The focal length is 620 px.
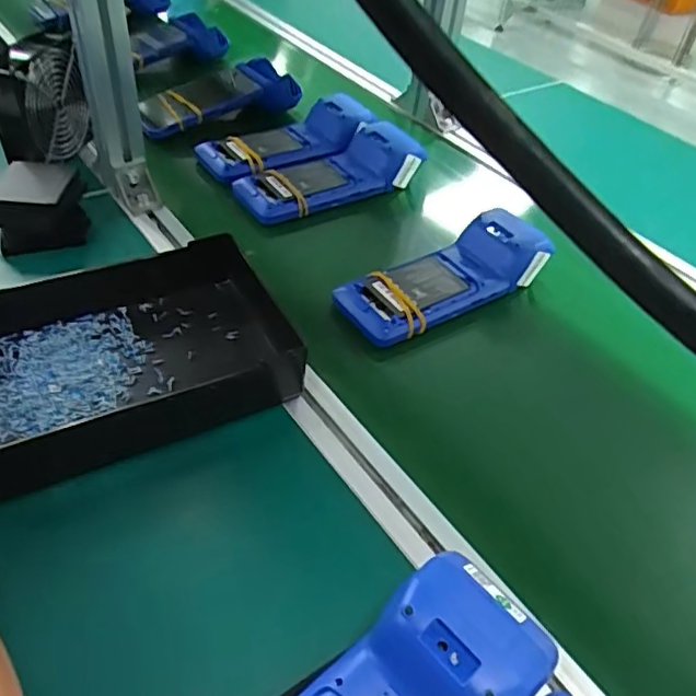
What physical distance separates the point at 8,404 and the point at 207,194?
37.9 cm

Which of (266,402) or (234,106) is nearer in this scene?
(266,402)

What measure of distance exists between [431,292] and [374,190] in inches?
7.99

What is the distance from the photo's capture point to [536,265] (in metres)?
0.62

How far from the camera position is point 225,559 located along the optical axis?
1.518ft

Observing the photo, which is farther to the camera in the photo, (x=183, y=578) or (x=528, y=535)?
(x=528, y=535)

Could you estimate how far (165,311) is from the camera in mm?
537

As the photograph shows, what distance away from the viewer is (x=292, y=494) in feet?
1.51

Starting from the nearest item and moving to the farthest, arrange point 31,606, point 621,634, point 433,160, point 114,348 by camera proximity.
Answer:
1. point 31,606
2. point 114,348
3. point 433,160
4. point 621,634

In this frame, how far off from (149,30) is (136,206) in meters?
0.39

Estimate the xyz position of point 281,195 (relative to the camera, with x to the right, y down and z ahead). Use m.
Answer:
(-0.073, -0.169, 0.691)

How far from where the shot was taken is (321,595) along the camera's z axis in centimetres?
46.6

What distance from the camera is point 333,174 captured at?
28.11 inches

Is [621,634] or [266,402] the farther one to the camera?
[621,634]

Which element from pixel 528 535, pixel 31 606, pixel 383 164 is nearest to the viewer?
pixel 31 606

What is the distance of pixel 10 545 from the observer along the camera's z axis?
414 millimetres

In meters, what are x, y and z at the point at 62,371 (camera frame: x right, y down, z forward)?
(-0.217, 0.018, 0.475)

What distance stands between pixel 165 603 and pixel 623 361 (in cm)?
54.0

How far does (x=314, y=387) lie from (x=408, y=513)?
0.12 metres

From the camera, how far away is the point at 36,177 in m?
0.59

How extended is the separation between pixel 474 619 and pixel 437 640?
0.02 meters

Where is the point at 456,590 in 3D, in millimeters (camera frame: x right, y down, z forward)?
(58, 129, 333)

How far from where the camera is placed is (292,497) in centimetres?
46.1
